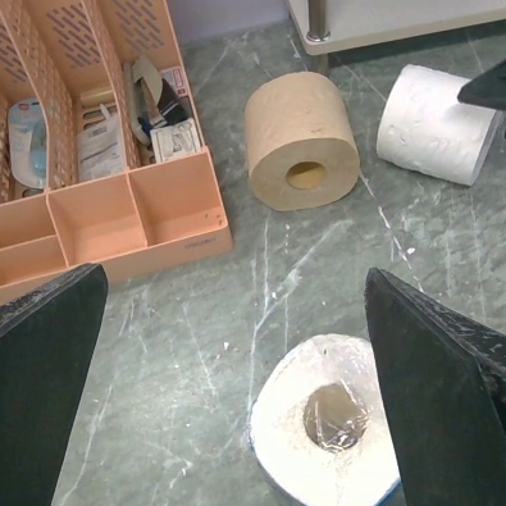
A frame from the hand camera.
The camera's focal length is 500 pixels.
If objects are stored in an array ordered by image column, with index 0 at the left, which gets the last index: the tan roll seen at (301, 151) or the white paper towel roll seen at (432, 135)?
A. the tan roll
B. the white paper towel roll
B
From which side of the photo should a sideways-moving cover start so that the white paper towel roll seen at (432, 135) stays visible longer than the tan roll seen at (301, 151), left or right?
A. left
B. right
A
